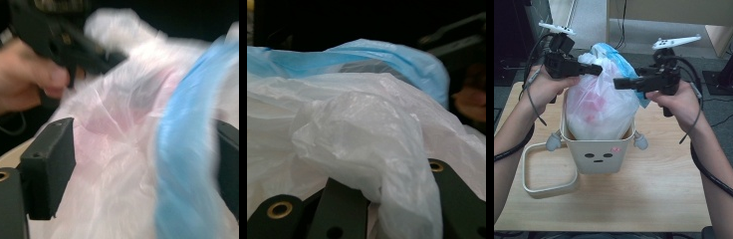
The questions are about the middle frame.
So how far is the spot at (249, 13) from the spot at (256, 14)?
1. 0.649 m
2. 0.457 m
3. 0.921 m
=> 1. 0.649 m
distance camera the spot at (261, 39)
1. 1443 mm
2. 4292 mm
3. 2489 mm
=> 1. 1443 mm
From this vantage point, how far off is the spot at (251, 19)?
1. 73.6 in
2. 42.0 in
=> 1. 73.6 in
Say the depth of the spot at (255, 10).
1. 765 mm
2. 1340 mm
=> 2. 1340 mm
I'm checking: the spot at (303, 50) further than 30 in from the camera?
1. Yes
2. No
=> 1. Yes
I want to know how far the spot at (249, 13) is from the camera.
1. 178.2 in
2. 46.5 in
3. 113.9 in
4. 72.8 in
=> 4. 72.8 in
